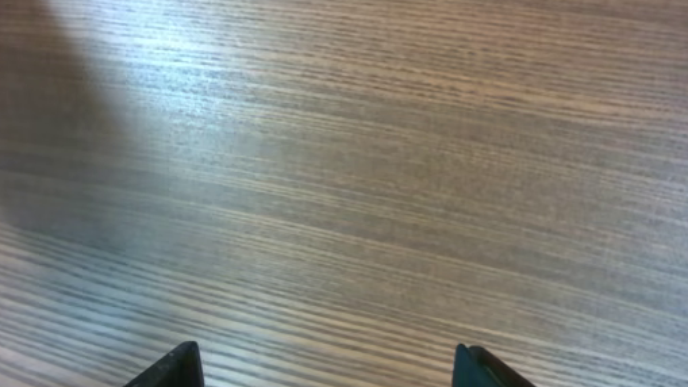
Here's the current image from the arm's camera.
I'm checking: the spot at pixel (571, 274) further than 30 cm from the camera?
No.

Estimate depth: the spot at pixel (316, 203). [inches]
Estimated at 10.0 in.

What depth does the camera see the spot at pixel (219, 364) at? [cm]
The spot at pixel (219, 364) sits about 27.6 cm away.

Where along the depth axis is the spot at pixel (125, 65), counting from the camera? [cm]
About 26.6 cm.

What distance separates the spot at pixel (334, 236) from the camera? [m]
0.254 m from the camera.

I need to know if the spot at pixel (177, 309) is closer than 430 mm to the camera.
Yes.

